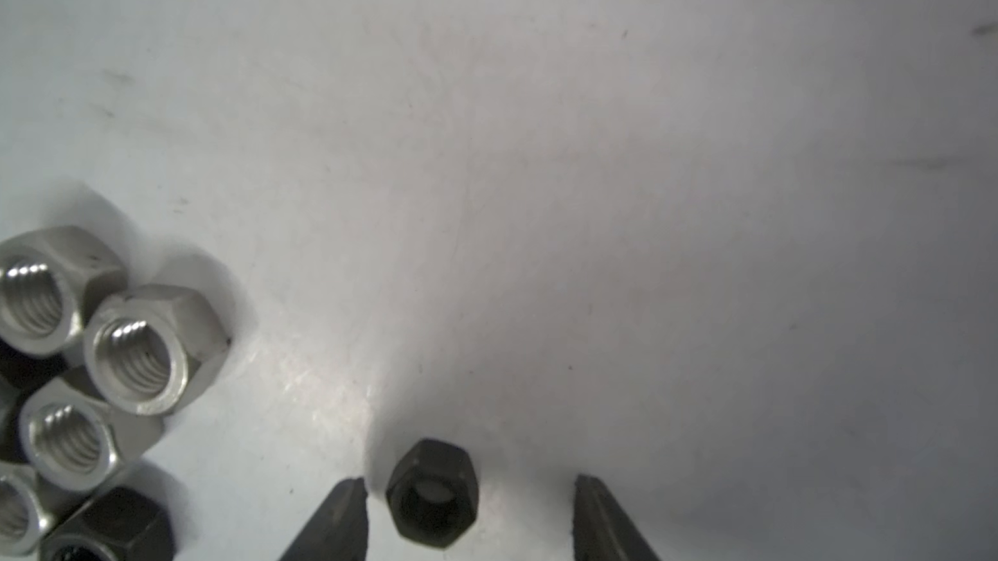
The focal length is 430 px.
Please report the distance between the lens and the single black nut located at 432,491. In inches, please. Round it. Answer in JSON.
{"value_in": 4}
